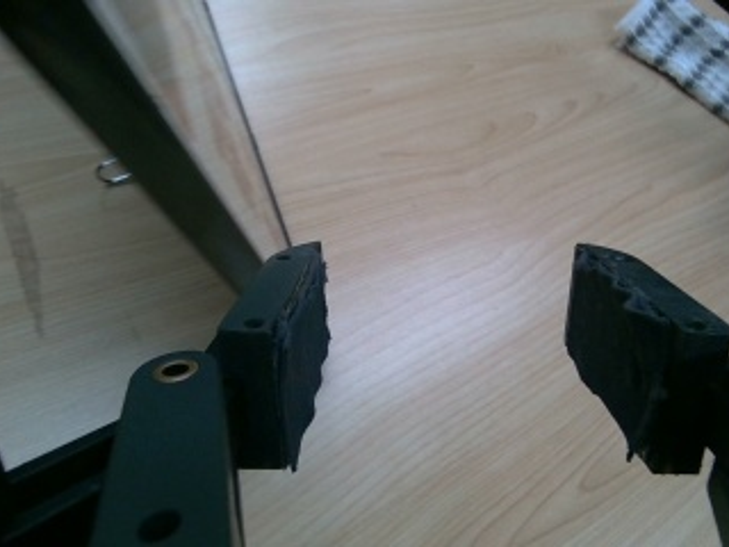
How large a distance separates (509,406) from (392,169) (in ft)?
0.533

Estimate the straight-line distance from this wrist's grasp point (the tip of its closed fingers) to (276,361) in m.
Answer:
0.048

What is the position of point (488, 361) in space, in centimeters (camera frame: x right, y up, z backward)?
(6.8, -4.7, -26.4)

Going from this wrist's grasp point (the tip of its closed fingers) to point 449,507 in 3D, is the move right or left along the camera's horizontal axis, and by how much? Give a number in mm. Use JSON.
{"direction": "right", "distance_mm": 22}

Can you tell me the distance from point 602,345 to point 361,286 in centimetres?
19.1

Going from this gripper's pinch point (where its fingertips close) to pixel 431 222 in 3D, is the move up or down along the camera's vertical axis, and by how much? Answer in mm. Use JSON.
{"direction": "up", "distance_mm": 34}

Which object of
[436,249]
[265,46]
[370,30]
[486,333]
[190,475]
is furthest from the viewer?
[370,30]

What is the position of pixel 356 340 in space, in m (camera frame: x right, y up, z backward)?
(-0.004, -0.035, -0.256)

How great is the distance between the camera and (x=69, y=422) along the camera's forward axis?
0.215 metres

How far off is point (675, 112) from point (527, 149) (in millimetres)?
178

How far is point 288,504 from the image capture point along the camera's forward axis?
0.213 m

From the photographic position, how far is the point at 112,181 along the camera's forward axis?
277mm

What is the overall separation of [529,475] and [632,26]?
0.414 meters

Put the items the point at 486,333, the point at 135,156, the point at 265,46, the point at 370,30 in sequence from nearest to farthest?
the point at 135,156
the point at 486,333
the point at 265,46
the point at 370,30

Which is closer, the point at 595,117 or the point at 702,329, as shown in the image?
the point at 702,329

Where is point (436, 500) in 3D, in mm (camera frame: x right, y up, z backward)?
(33, -104, -224)

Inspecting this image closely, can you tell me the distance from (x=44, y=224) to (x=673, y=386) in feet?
0.923

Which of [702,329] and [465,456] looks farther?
[465,456]

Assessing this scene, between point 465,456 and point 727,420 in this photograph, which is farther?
point 465,456

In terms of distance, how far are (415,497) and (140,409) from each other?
0.611 ft

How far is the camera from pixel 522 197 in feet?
1.086

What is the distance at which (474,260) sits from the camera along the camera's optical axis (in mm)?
296

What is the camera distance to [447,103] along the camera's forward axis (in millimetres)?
365

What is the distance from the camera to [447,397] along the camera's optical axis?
24.9 cm

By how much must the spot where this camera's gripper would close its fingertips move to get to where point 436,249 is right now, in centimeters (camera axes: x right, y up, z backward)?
(2.6, 1.6, -18.4)

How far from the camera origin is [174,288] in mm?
253

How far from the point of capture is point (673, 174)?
14.79 inches
